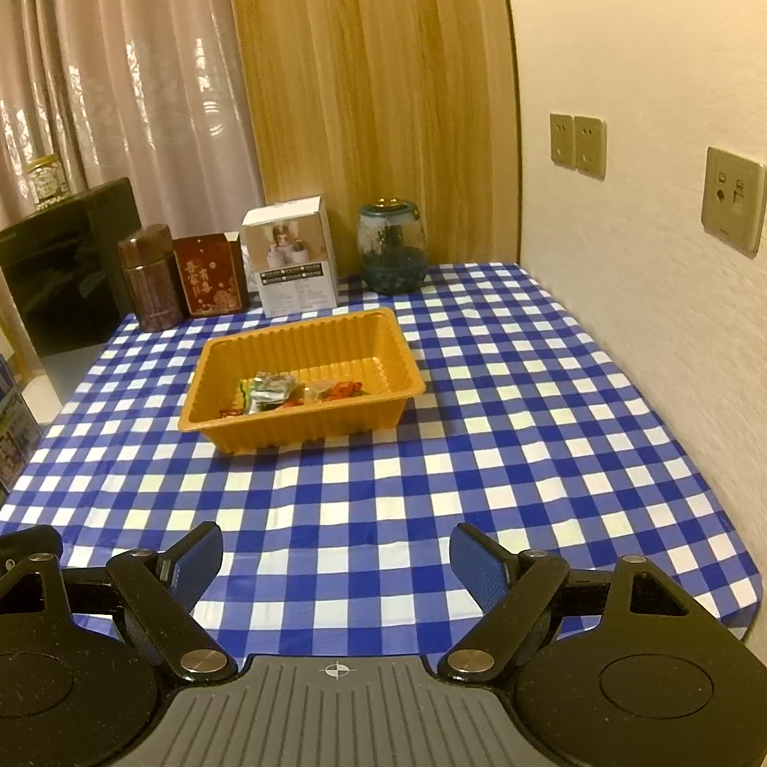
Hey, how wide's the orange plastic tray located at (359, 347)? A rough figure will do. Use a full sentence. Width-wise, the orange plastic tray located at (359, 347) comes in at 27 cm.
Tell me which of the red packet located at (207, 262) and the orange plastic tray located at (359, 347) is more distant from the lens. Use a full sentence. Of the red packet located at (207, 262) and the orange plastic tray located at (359, 347), the more distant from the viewpoint is the red packet.
